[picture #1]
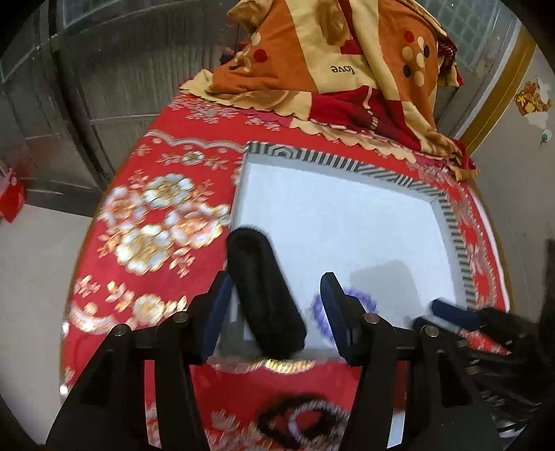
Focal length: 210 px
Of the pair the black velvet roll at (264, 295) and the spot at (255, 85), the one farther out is the spot at (255, 85).
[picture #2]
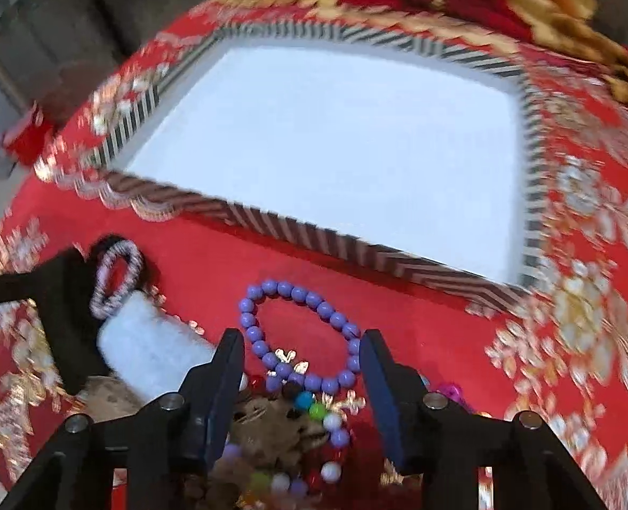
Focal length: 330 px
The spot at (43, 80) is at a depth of 125 centimetres.
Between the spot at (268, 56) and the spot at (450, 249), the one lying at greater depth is the spot at (268, 56).
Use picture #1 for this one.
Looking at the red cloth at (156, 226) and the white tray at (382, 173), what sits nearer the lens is the red cloth.
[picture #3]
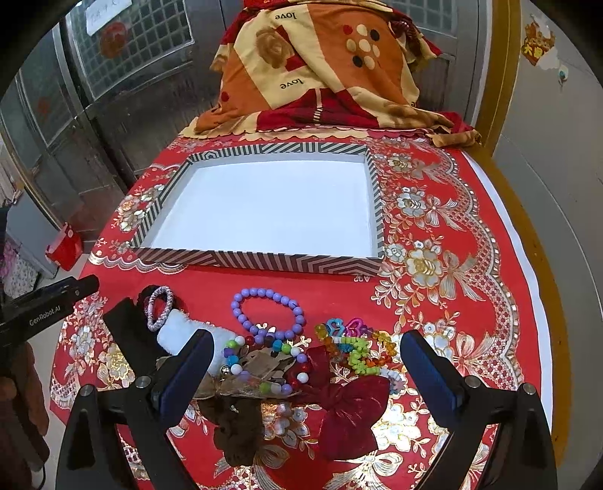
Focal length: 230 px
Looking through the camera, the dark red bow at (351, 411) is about 16 centimetres away.
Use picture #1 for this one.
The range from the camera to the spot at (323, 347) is 17 centimetres.
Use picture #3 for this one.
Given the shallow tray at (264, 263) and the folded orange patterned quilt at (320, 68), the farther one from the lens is the folded orange patterned quilt.
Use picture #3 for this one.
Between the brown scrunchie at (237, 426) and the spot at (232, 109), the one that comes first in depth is the brown scrunchie at (237, 426).
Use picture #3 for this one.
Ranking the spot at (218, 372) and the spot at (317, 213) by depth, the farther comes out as the spot at (317, 213).
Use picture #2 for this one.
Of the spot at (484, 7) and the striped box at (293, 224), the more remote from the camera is the spot at (484, 7).
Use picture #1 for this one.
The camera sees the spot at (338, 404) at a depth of 15 centimetres.
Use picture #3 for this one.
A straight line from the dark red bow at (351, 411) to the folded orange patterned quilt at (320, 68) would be 64 centimetres long.
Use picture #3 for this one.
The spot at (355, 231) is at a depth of 28 centimetres.
